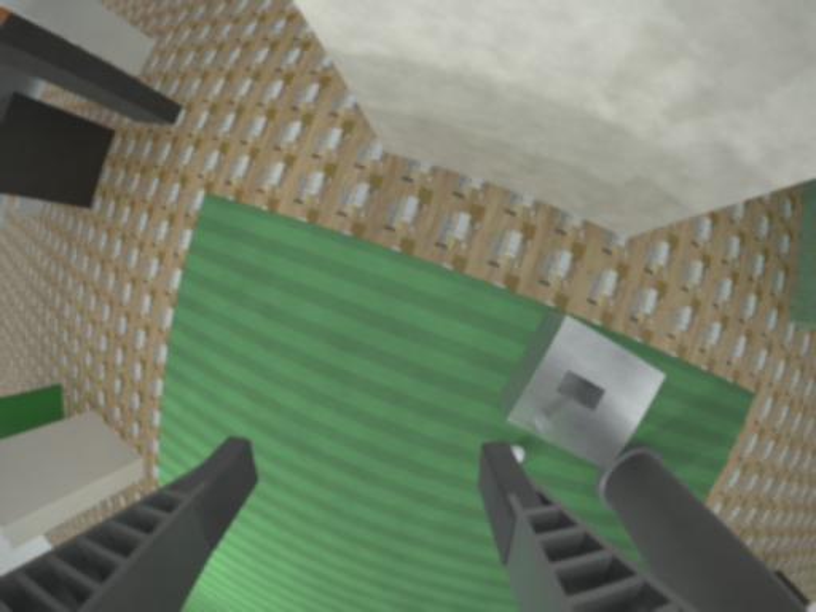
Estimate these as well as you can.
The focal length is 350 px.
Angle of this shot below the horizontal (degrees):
81
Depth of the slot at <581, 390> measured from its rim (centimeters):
4.0
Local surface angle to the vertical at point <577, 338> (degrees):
90
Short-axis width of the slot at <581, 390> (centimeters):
2.2
